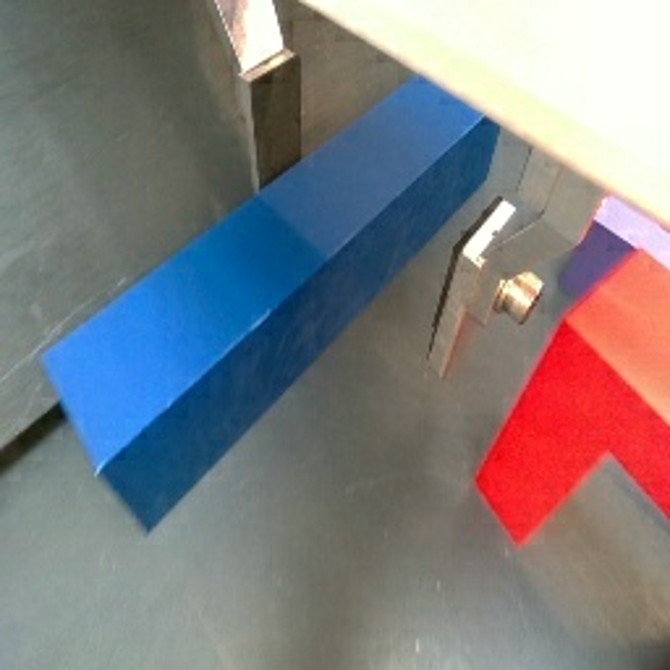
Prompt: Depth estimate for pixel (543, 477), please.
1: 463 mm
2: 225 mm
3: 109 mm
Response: 3

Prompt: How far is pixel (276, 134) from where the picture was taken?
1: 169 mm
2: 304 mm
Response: 1

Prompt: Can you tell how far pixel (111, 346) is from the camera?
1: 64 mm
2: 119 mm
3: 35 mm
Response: 2

